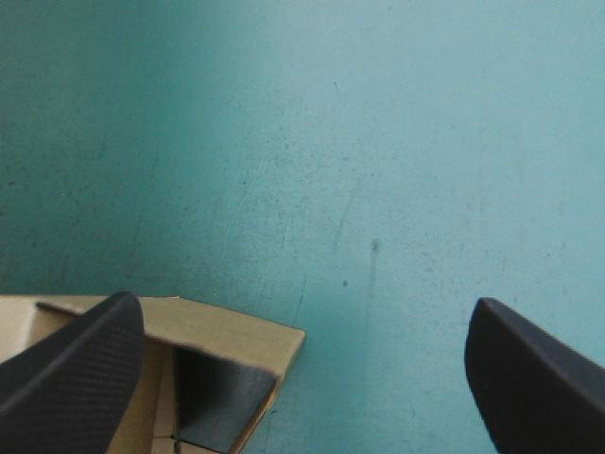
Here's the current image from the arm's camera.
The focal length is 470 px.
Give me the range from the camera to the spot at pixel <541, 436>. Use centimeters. about 8.9 centimeters
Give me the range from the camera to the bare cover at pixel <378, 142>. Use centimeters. about 39.8 centimeters
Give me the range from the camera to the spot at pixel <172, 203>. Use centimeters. about 39.1 centimeters
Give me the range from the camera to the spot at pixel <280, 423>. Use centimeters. about 34.7 centimeters
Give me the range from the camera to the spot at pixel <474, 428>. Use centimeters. about 34.1 centimeters
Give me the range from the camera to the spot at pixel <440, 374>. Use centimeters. about 35.1 centimeters
